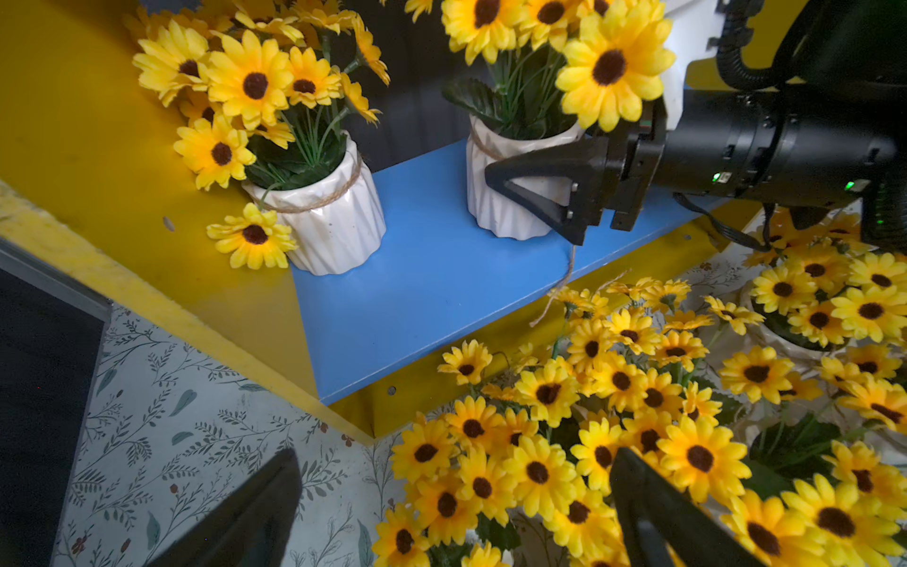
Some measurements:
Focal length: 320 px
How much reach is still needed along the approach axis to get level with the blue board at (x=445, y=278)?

17.4cm

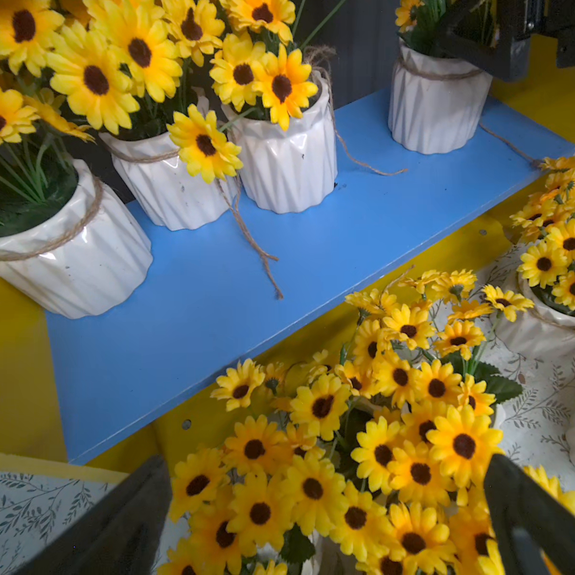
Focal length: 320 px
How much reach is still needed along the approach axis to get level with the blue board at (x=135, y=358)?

12.4cm

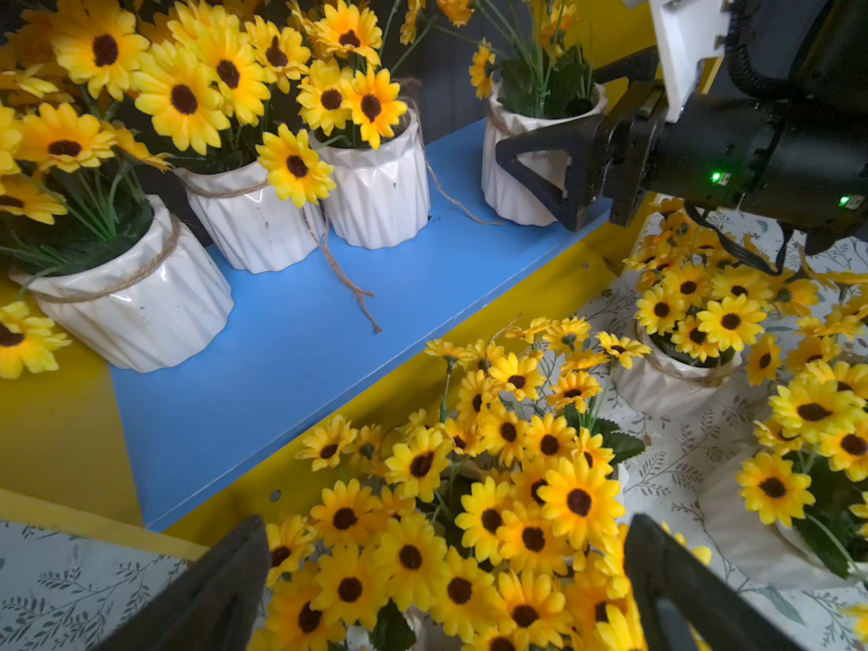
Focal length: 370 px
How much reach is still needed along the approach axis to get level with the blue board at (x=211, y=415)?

12.1cm

